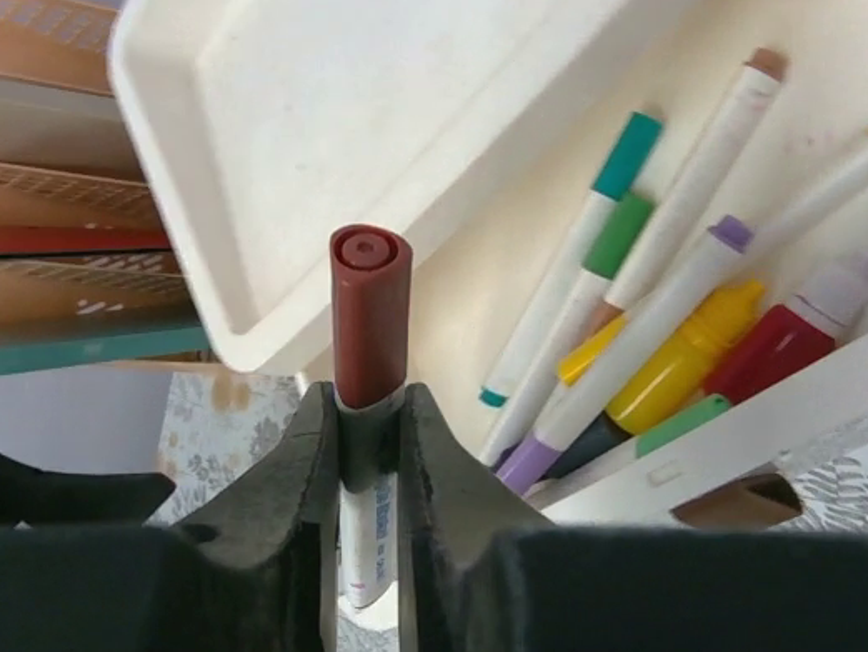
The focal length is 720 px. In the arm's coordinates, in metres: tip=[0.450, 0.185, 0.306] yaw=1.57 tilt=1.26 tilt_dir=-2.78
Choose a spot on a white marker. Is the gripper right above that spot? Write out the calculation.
White marker: at (625, 160)
Spot straight below the gripper: (657, 423)
Offset right in the image ≈ -0.004 m
Offset up in the image ≈ 0.091 m
Image right, in the arm's axes = (cos(yaw), sin(yaw)) = (cos(1.57), sin(1.57)) = (0.001, 1.000)
Image up, in the arm's axes = (-sin(yaw), cos(yaw)) = (-1.000, 0.001)
Move = offset right × image right + offset up × image up = -0.004 × (0.001, 1.000) + 0.091 × (-1.000, 0.001) = (-0.091, -0.004) m
Target = tip + move = (0.450, 0.185) + (-0.091, -0.004) = (0.359, 0.181) m
Length of the move = √((-0.091)² + (-0.004)²) = 0.091 m
Lined up (within 0.02 m)? 0.091 ≥ 0.02, so no
